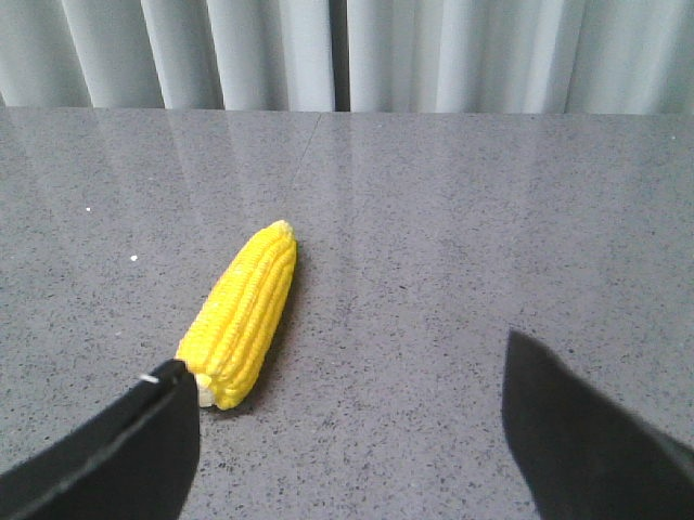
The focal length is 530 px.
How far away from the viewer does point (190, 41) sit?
around 28.0 in
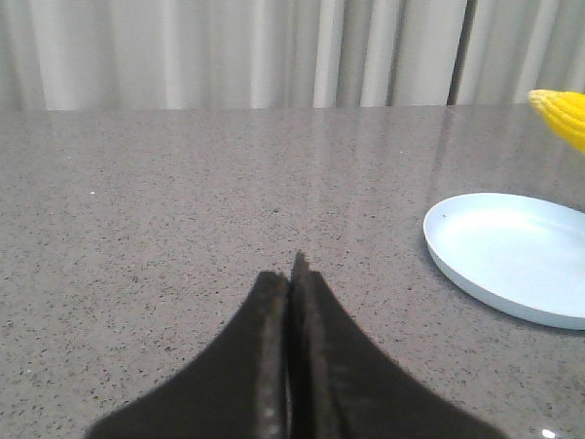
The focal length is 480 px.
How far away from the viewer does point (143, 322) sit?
around 13.2 in
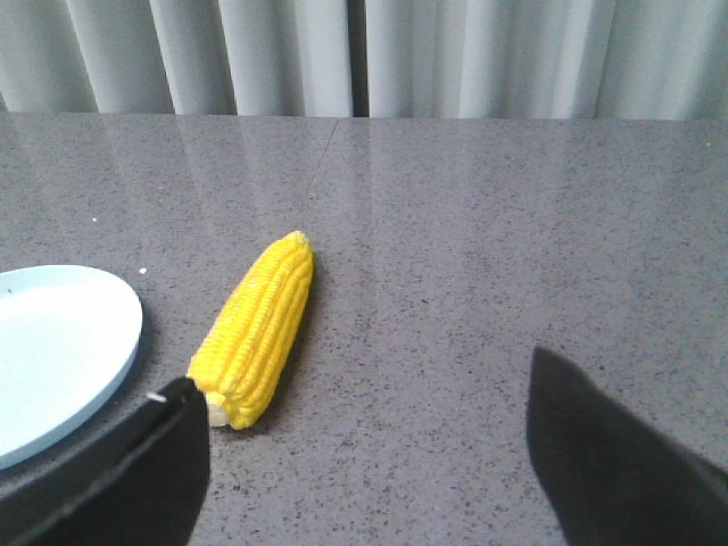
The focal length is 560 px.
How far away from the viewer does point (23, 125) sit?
around 28.9 in
